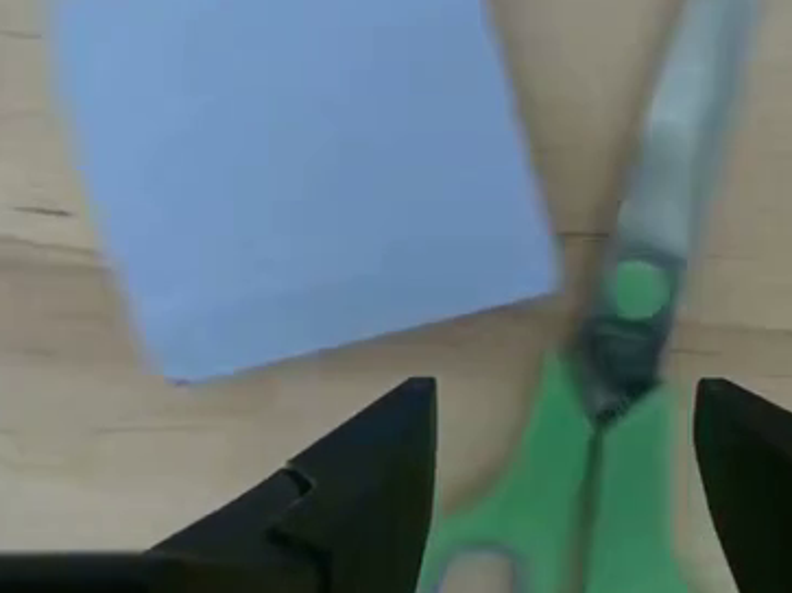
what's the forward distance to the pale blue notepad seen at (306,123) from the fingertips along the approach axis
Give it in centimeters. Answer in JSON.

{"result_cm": 3}

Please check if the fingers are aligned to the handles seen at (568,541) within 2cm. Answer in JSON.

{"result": false}

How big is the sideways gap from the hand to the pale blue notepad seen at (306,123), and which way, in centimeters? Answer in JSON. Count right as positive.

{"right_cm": -5}

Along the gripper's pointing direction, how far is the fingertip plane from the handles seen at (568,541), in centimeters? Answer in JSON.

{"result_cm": 1}

